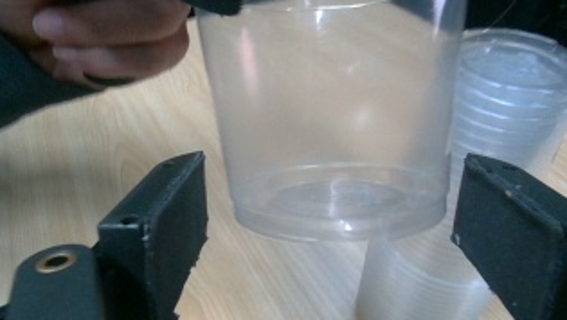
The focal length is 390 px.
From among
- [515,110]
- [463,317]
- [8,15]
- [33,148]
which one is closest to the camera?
[515,110]

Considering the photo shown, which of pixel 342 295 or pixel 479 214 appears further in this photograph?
pixel 342 295

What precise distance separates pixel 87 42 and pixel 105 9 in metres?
0.016

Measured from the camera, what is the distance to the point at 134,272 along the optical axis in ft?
0.239

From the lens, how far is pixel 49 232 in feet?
1.009

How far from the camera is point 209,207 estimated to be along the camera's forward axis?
32.5 cm

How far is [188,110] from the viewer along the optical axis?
1.404 feet

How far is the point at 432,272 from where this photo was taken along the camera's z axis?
0.176 metres

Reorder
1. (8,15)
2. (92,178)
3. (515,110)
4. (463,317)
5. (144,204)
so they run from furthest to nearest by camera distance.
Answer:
(92,178)
(463,317)
(8,15)
(515,110)
(144,204)

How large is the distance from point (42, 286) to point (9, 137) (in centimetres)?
41.0

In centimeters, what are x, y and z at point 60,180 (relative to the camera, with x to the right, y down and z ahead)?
(-19.7, 1.8, 34.9)

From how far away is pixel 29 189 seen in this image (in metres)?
0.343

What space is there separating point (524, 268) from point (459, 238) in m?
0.030

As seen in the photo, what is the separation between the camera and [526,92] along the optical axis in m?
0.119

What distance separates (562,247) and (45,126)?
453mm

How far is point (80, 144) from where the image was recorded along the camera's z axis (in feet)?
1.269

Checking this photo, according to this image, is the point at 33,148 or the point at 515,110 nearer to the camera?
the point at 515,110

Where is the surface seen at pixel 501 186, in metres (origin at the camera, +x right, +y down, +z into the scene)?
(0.048, 0.006, 0.084)

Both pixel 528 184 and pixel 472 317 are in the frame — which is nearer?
pixel 528 184

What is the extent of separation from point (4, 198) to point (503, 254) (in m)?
0.379

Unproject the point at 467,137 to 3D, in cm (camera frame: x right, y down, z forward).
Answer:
(6.5, -0.8, 13.6)

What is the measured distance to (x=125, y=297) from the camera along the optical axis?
74mm
